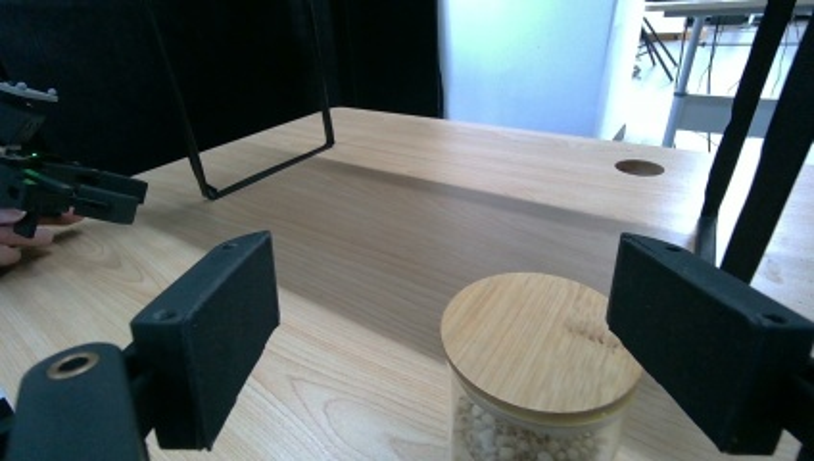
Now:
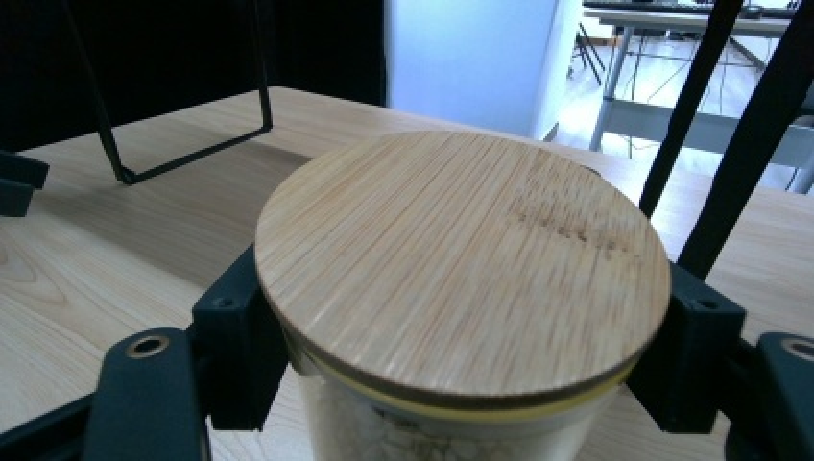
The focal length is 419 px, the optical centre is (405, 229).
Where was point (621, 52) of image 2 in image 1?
[691, 45]
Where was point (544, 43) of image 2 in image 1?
[604, 43]
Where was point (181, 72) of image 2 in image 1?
[253, 101]
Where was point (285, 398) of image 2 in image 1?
[348, 379]
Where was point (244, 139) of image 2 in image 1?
[310, 155]
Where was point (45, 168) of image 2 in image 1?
[144, 185]
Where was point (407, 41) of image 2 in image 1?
[463, 54]
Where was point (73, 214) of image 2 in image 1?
[169, 226]
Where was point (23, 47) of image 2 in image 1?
[128, 91]
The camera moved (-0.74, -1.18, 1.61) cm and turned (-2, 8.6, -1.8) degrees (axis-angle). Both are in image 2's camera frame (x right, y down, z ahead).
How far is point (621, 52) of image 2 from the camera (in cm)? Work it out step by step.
In image 1: (691, 45)
Lens distortion: small
With the camera's turn undone = (691, 45) rotated by (2, -8.6, 1.8) degrees = (615, 51)
Shift in x = 615 − 621 = -6 px, too small to triangulate
Estimated depth ≈ 159.4 cm
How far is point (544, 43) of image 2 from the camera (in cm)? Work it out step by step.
In image 1: (604, 43)
Lens distortion: small
With the camera's turn undone = (604, 43) rotated by (2, -8.6, 1.8) degrees = (540, 42)
Shift in x = 540 − 544 = -4 px, too small to triangulate
Estimated depth ≈ 166.8 cm
